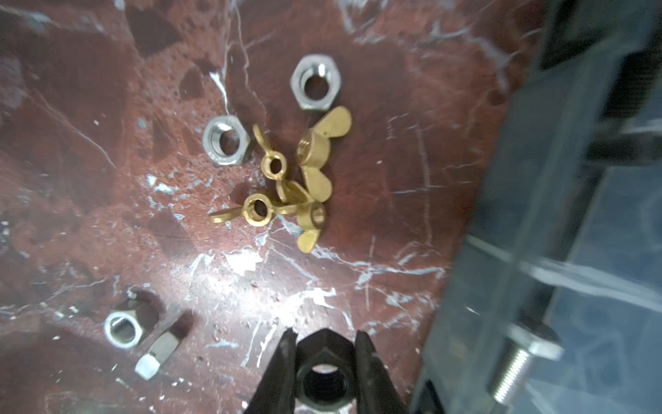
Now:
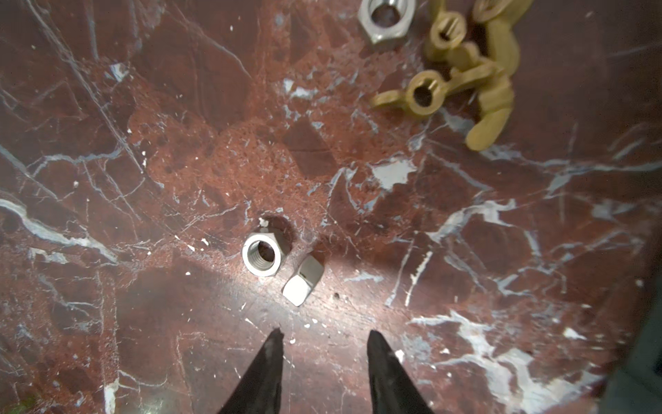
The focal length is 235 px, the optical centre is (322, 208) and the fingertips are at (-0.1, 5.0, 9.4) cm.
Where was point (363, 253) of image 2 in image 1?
[221, 324]
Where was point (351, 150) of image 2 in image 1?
[209, 240]
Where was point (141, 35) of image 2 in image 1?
[1, 112]
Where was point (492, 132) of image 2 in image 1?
[310, 242]
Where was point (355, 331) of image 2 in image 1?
[216, 388]
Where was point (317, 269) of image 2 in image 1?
[168, 346]
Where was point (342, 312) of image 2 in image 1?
[205, 372]
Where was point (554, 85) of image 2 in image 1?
[359, 208]
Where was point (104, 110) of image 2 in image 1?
out of view
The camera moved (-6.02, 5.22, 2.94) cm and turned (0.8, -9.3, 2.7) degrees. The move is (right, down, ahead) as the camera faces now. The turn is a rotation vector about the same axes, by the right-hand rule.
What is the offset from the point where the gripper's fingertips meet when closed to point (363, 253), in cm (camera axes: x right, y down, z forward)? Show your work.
In image 1: (221, 324)
Lens distortion: small
Without the rotation = (221, 324) rotated by (-0.8, 9.3, -2.7) degrees = (268, 326)
Disparity in x = 268 - 363 = -95 px
Pixels from centre = 268 - 322 = -54 px
Depth = (focal length × move right - pixels from centre × move ahead) / disparity = (235 × (-6.02) - (-54) × 2.94) / (-95) = (-1414.7 - (-158.76)) / (-95) = -1255.94 / (-95) = 13.2 cm
Right of the camera = (x - centre x) × depth / focal length = (363 - 322) × 13.2 / 235 = 2.3 cm
Down from the camera = (y - centre y) × depth / focal length = (253 - 208) × 13.2 / 235 = 2.5 cm
From the fingertips = (right, down, depth) - fingertips = (2.3, 2.5, 13.2) - (-0.1, 5.0, 9.4) = (2.4, -2.5, 3.8) cm
Is that point where the fingertips would close? no
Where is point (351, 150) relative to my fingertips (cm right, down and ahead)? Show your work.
In image 1: (209, 240)
Lens distortion: small
Without the rotation = (209, 240) rotated by (-0.8, 9.3, -2.7) degrees = (254, 245)
Disparity in x = 254 - 351 = -97 px
Pixels from centre = 254 - 322 = -68 px
Depth = (focal length × move right - pixels from centre × move ahead) / disparity = (235 × (-6.02) - (-68) × 2.94) / (-97) = (-1414.7 - (-199.92)) / (-97) = -1214.78 / (-97) = 12.5 cm
Right of the camera ≈ 1.5 cm
Down from the camera ≈ -2.9 cm
From the fingertips = (right, down, depth) - fingertips = (1.5, -2.9, 12.5) - (-0.1, 5.0, 9.4) = (1.6, -7.9, 3.1) cm
Is that point where the fingertips would close? no
